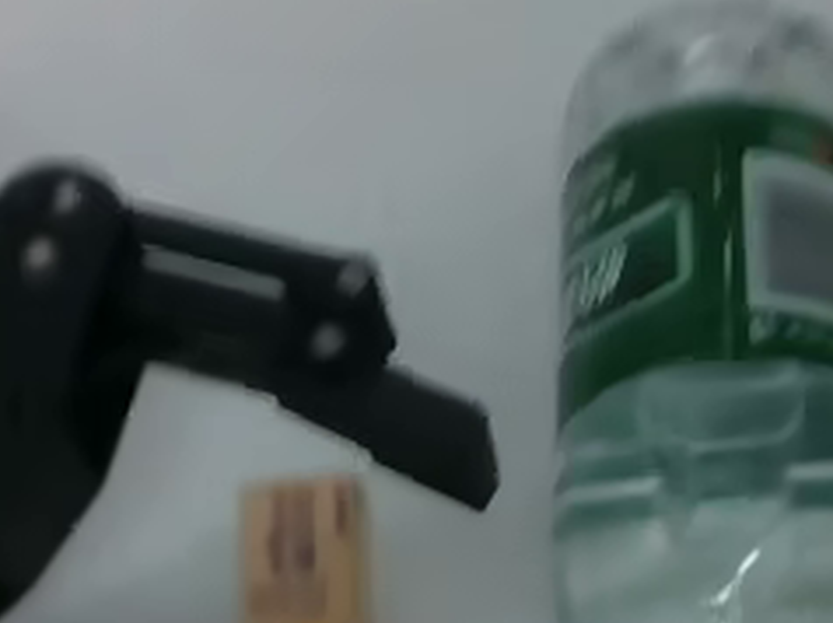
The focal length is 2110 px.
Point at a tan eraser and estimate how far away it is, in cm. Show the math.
Pixel: (306, 568)
Opposite edges: (239, 572), (369, 572)
Apparent size = 369 - 239 = 130 px
Physical size ≈ 2.4 cm
Distance from the camera = focal length × physical size / apparent size = 2110 × 2.4 / 130 = 39.0 cm
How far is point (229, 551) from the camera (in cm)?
39.6
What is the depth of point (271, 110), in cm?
45.2
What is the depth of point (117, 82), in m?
0.46
